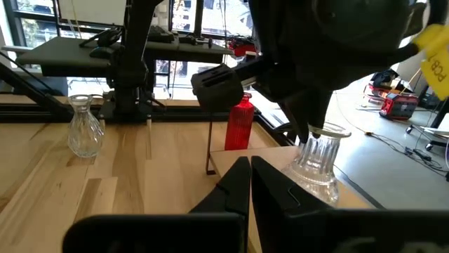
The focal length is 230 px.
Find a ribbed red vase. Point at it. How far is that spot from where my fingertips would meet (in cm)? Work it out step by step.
Where the fingertips would meet: at (251, 165), depth: about 10.9 cm
Ribbed red vase: at (239, 123), depth: about 48.1 cm
Ahead = object depth - fingertip depth = 48.1 - 10.9 = 37.2 cm
Right of the fingertips: about 1.1 cm
Down from the fingertips: about -2.6 cm
Total distance = sqrt(ahead^2 + right^2 + down^2) = sqrt(37.2^2 + 1.1^2 + (-2.6)^2) = 37.3 cm
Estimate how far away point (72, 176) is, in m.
0.374
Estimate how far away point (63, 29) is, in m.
2.561
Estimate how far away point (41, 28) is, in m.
2.873
